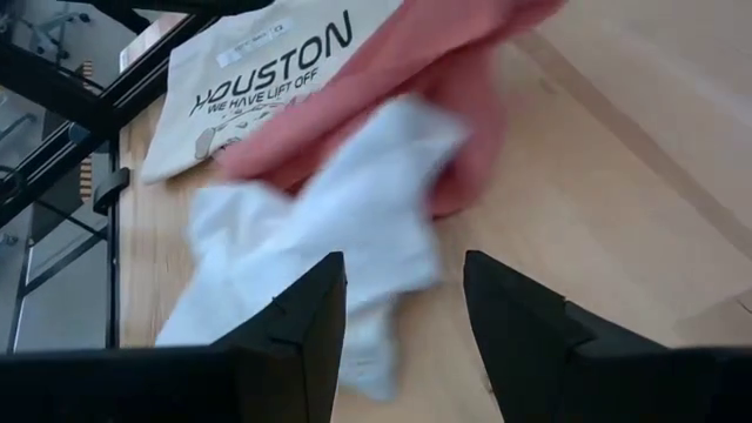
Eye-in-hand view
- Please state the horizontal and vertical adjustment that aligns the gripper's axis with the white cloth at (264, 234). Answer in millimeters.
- Go 76 millimeters left and 38 millimeters down.
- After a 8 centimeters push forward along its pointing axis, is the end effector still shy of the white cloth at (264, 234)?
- Yes.
